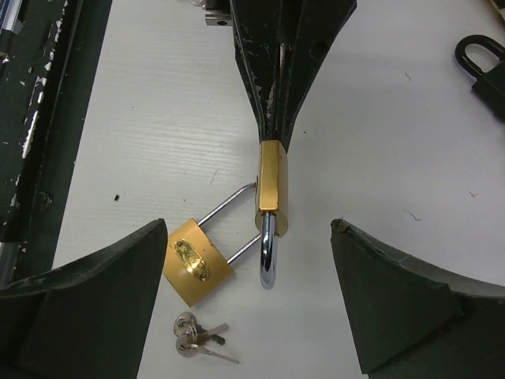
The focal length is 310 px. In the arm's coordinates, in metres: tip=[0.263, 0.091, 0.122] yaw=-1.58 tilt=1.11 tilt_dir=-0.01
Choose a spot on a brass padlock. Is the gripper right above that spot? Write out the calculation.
Brass padlock: pixel (271, 219)
Spot straight below the gripper: (249, 239)
Error right in the image ≈ 0.010 m
Error up in the image ≈ 0.002 m
Image right, in the arm's axes = (cos(yaw), sin(yaw)) = (cos(-1.58), sin(-1.58)) = (-0.009, -1.000)
Image up, in the arm's axes = (-sin(yaw), cos(yaw)) = (1.000, -0.009)
Move = error right × image right + error up × image up = 0.010 × (-0.009, -1.000) + 0.002 × (1.000, -0.009) = (0.002, -0.010) m
Target = tip + move = (0.263, 0.091) + (0.002, -0.010) = (0.265, 0.081) m
Length of the move = √(0.002² + (-0.010)²) = 0.010 m
Lined up (within 0.02 m)? 0.010 < 0.02, so yes
